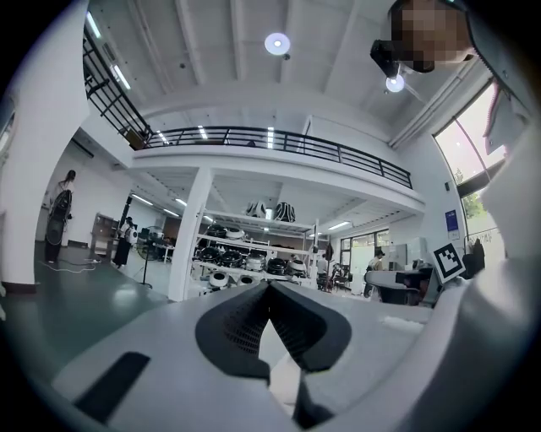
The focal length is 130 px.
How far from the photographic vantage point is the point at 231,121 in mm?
4810

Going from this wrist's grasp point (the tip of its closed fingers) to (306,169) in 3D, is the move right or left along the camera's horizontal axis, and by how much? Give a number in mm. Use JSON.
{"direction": "right", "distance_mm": 644}

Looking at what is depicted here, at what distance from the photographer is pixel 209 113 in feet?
14.369

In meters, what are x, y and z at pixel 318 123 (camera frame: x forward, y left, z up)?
(3.020, -1.373, 2.654)

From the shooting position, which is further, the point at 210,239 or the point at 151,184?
the point at 151,184

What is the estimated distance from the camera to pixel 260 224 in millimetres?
2314

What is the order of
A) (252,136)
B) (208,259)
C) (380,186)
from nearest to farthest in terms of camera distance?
(208,259) → (380,186) → (252,136)

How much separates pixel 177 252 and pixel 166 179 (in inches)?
109.27

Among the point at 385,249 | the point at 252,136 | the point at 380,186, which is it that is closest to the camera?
the point at 380,186

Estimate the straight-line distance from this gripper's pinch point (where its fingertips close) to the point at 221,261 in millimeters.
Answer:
1971

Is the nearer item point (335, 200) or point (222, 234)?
point (222, 234)

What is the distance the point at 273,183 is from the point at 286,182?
24.89 inches

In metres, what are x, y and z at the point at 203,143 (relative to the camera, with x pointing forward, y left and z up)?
(2.561, 1.557, 1.744)

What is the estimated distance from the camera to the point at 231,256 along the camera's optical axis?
1915 millimetres

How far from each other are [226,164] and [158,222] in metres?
5.742

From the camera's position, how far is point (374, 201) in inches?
89.58

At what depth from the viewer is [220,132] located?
9.145ft

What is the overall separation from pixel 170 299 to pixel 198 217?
146.4 cm

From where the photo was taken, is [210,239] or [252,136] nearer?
[210,239]

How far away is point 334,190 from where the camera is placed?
222.6 centimetres

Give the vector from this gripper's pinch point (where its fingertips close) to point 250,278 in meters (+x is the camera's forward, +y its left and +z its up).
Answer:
(1.888, 0.325, -0.982)

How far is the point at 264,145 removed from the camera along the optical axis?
8.723ft

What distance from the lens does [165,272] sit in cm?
341.4

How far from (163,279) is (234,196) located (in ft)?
10.612

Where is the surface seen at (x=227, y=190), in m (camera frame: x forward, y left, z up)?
(3.490, 1.188, 0.762)

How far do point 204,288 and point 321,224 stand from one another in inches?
165.38

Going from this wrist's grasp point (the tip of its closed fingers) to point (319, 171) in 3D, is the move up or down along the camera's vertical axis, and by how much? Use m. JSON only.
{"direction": "up", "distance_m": 0.872}
